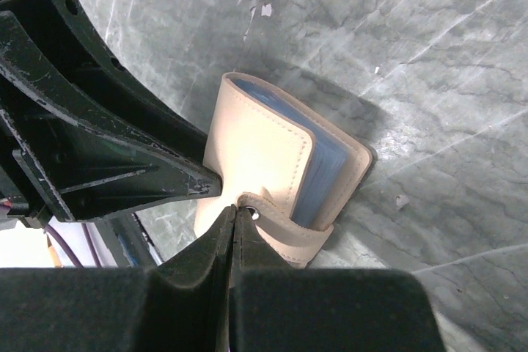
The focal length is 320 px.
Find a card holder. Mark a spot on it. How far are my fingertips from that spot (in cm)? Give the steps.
Where the fingertips would meet: pixel (236, 214), depth ≈ 14.9 cm
Card holder: pixel (261, 146), depth ≈ 14.1 cm
Ahead = object depth − fingertip depth = 14.1 − 14.9 = -0.8 cm
Right of the fingertips ≈ 1.1 cm
Down from the fingertips ≈ -3.1 cm
Total distance = √(ahead² + right² + down²) = √((-0.8)² + 1.1² + (-3.1)²) = 3.4 cm
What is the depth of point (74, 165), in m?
0.161
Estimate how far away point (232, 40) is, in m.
0.182
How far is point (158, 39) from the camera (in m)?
0.240
